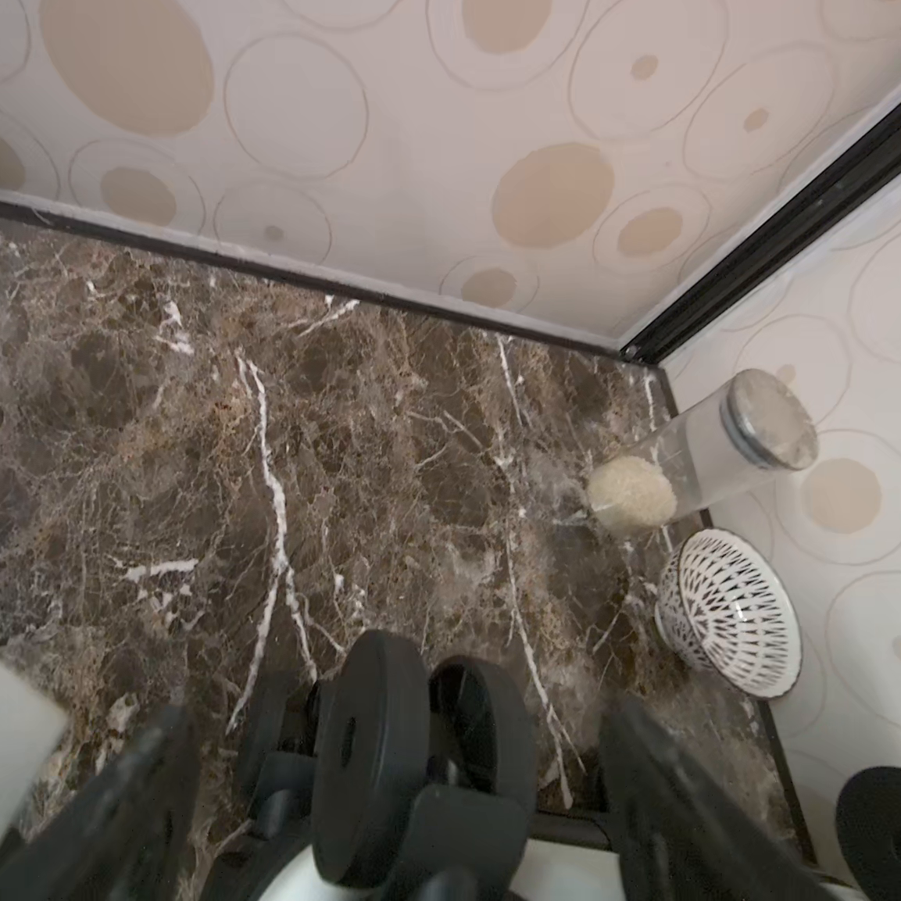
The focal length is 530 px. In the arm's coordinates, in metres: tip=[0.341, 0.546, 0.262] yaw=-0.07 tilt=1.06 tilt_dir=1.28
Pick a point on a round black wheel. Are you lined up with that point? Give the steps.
Round black wheel: pixel (480, 713)
Spot straight below the gripper: (314, 745)
Gap right in the image ~ 0.035 m
Gap up in the image ~ 0.006 m
Image right, in the arm's axes = (cos(yaw), sin(yaw)) = (cos(-0.07), sin(-0.07)) = (0.998, -0.070)
Image up, in the arm's axes = (-sin(yaw), cos(yaw)) = (0.070, 0.998)
Move = gap right * image right + gap up * image up = 0.035 * (0.998, -0.070) + 0.006 * (0.070, 0.998) = (0.035, 0.004) m
Goal = tip + move = (0.341, 0.546) + (0.035, 0.004) = (0.376, 0.550) m
Distance to move = sqrt(0.035**2 + 0.004**2) = 0.035 m
Lined up (within 0.02 m)? 0.035 >= 0.02, so no
